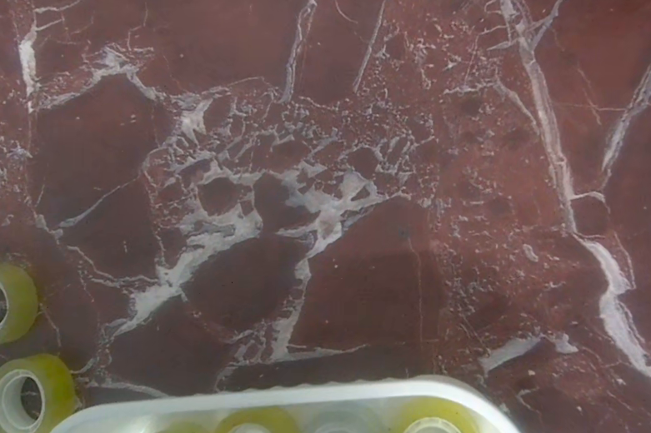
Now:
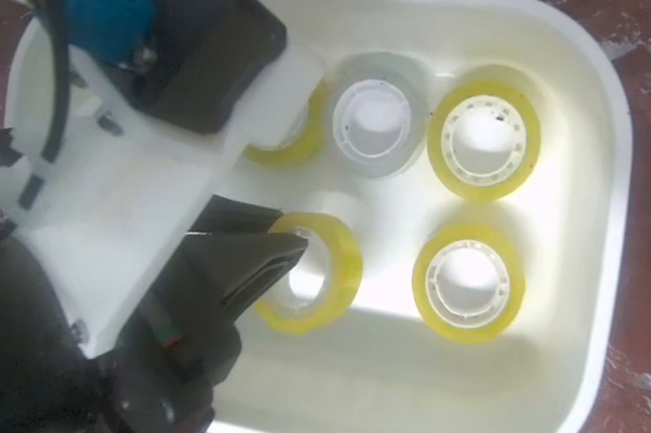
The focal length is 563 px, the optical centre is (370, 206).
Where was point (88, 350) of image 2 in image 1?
out of view
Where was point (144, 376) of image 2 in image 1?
out of view
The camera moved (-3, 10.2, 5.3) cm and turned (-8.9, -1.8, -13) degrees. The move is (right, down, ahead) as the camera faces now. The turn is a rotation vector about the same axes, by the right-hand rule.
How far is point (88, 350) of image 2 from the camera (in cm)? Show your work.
In image 1: out of view, so can't triangulate
Estimated depth ≈ 14.5 cm
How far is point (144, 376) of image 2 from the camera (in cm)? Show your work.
In image 1: out of view, so can't triangulate
Estimated depth ≈ 14.3 cm
